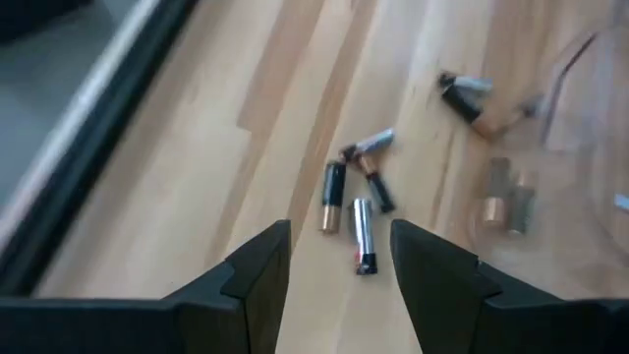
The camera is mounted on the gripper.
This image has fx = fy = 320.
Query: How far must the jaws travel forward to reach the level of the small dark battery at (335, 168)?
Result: Estimated 4.7 in.
